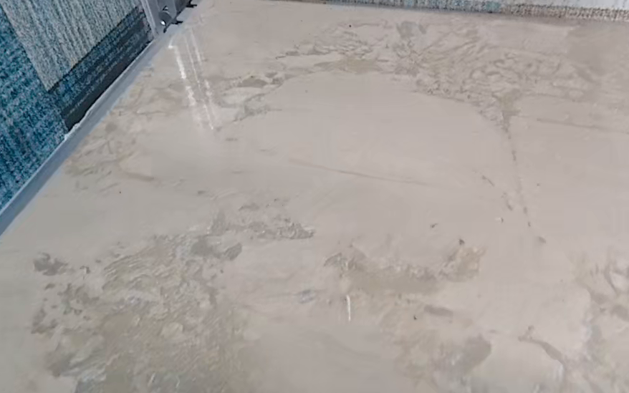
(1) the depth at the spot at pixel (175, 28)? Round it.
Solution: The spot at pixel (175, 28) sits 41 centimeters from the camera.
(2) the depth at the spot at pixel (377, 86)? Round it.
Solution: The spot at pixel (377, 86) sits 33 centimeters from the camera.
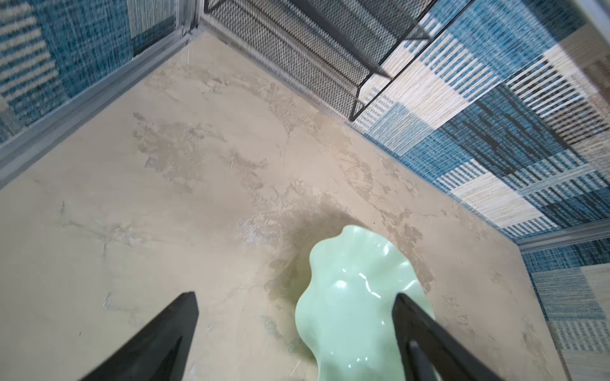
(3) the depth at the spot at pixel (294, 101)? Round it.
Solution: The spot at pixel (294, 101) sits 51 centimeters from the camera.
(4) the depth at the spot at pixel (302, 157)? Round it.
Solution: The spot at pixel (302, 157) sits 44 centimeters from the camera.
